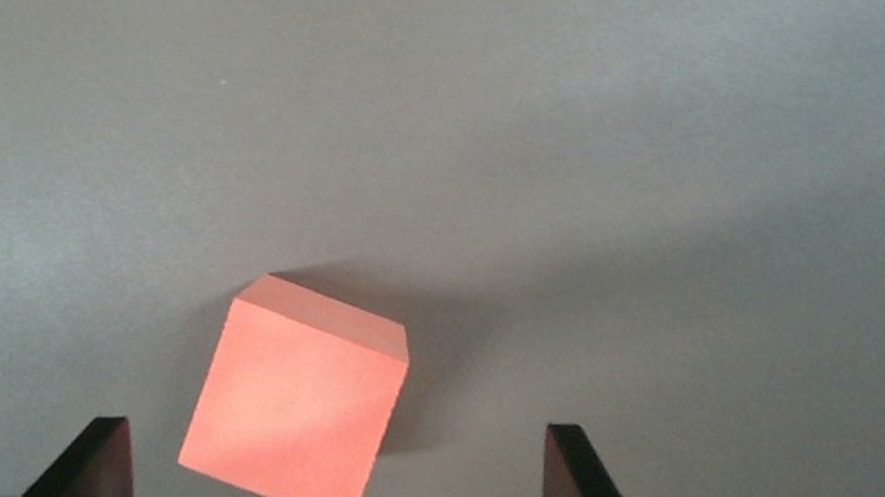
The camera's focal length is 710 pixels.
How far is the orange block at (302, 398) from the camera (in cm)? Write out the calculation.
Real size ~ 6.2 cm
Opposite edges: (211, 365), (387, 429)
Apparent size = sqrt((387 - 211)**2 + (429 - 365)**2) = 187 px
Depth = focal length * real size / apparent size = 710 * 6.2 / 187 = 23.5 cm
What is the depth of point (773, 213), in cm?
28.8
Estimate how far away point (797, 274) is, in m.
0.288
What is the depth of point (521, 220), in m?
0.290
